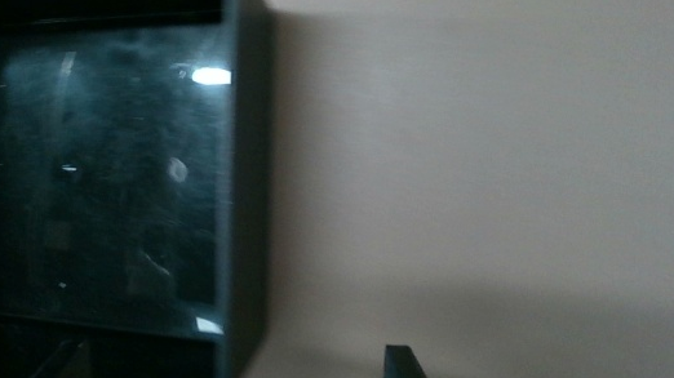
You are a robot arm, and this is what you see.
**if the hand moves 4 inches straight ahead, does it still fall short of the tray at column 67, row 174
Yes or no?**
yes

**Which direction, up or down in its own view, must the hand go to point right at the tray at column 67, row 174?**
up

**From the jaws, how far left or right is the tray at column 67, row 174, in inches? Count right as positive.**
-5.6

